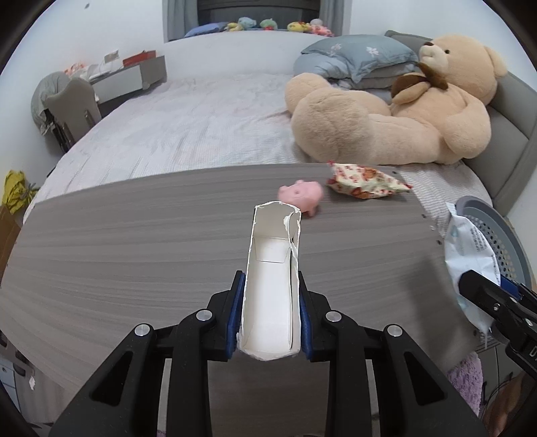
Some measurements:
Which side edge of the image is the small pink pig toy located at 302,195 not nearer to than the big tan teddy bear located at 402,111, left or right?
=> Right
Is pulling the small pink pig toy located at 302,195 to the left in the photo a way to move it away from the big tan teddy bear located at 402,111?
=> Yes
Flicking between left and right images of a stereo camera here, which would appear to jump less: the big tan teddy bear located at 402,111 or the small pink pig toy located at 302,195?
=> The big tan teddy bear
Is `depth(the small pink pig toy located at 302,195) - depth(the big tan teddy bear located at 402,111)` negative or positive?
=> Negative
